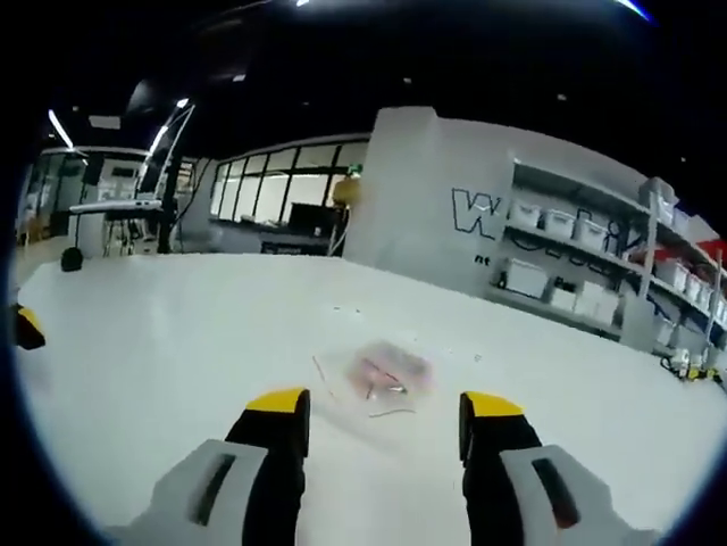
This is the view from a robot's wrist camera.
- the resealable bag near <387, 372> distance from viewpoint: 23.5 cm
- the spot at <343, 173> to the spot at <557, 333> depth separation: 309.2 cm
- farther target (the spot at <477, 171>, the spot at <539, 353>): the spot at <477, 171>
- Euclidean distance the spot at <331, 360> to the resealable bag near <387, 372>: 6.0 cm
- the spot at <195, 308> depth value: 25.1 cm
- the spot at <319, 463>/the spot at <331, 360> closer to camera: the spot at <319, 463>
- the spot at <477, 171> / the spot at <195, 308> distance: 280.8 cm
